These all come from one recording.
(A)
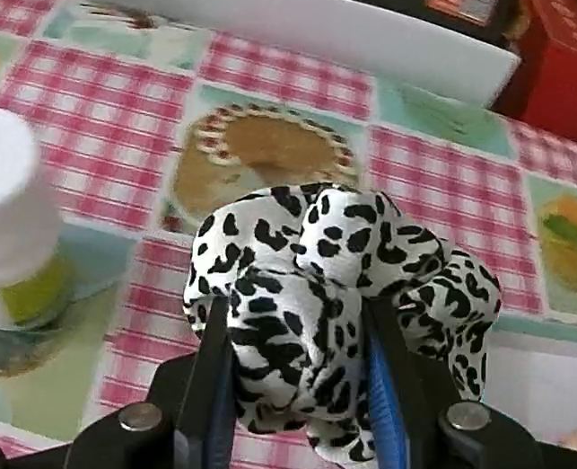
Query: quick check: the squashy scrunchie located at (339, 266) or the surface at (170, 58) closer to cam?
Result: The squashy scrunchie located at (339, 266) is the nearer one.
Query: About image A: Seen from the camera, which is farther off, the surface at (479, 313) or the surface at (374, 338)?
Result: The surface at (479, 313) is further away.
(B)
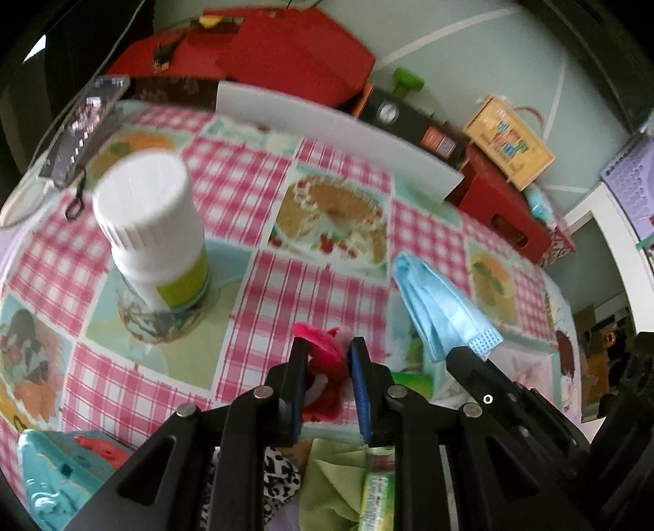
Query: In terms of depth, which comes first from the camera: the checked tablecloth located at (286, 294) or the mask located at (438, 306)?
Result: Closer: the mask
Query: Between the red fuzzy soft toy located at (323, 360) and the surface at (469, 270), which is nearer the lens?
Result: The red fuzzy soft toy located at (323, 360), I think.
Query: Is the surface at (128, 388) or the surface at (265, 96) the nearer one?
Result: The surface at (128, 388), it seems.
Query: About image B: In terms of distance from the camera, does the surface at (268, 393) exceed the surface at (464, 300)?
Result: No
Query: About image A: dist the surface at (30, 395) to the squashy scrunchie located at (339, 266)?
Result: My estimate is 18.3 centimeters.
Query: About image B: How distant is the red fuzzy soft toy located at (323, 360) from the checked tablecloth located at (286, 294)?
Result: Looks like 9.2 centimeters.
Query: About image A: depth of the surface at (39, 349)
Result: The depth is 24.2 centimeters.
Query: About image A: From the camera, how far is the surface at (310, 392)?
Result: Around 10.0 centimeters.
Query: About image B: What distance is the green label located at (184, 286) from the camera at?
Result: It's roughly 13.0 centimeters from the lens.
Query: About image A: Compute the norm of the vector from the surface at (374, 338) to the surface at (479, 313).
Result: 4.2 centimeters or so.
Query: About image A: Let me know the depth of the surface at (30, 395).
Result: It's about 22.9 centimeters away.
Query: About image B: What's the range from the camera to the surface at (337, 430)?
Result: I'd estimate 15.9 centimeters.
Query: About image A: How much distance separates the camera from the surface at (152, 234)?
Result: Maybe 29.1 centimeters.
